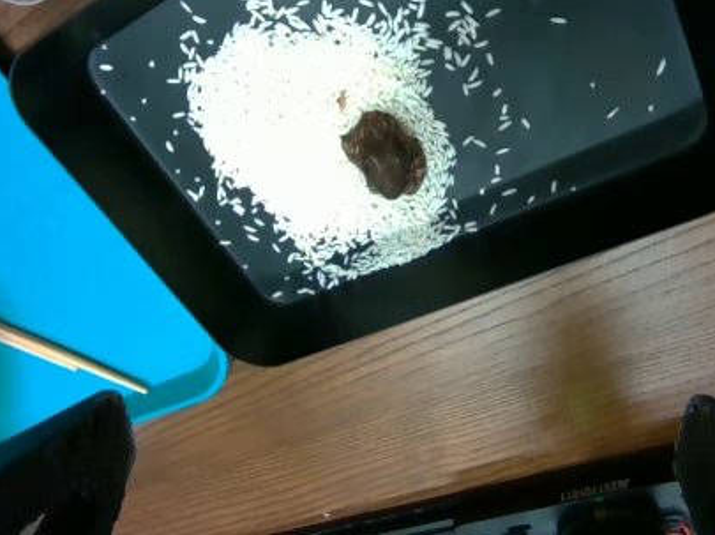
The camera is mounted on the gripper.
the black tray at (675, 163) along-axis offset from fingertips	174 mm
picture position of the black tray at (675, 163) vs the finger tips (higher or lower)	higher
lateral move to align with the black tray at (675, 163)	123 mm right
